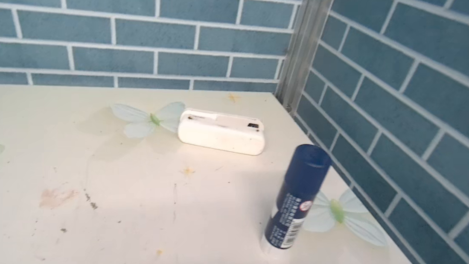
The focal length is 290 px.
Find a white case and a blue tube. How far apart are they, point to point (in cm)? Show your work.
White case: at (224, 131), depth ≈ 34.7 cm
Blue tube: at (309, 165), depth ≈ 19.6 cm
Offset across the image ≈ 5.6 cm
Depth offset = 34.7 − 19.6 = 15.1 cm
Distance = √(offset across the image² + depth offset²) = √(5.6² + 15.1²) = 16.1 cm
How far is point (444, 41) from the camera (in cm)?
29.2
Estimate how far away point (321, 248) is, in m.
0.265
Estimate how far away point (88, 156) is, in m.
0.317
